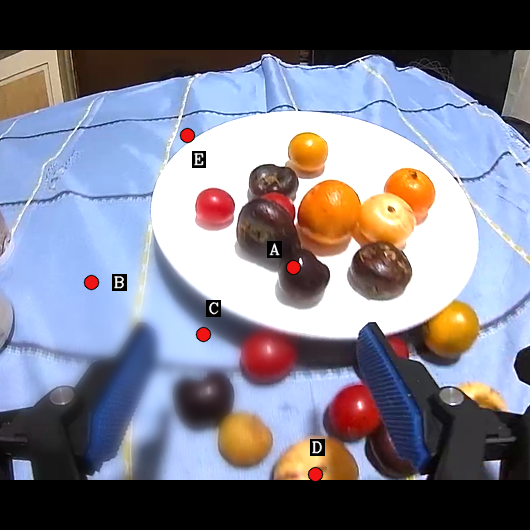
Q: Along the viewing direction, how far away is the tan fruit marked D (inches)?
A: Somewhere near 5.2 inches.
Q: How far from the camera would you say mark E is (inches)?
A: About 14.5 inches from the camera.
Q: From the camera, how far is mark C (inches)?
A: About 8.3 inches.
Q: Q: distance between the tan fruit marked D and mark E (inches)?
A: Just about 14.1 inches.
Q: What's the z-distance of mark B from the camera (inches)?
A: That's 9.2 inches.
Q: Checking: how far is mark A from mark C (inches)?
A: That's roughly 2.8 inches.
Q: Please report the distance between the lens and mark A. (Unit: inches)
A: About 8.1 inches.
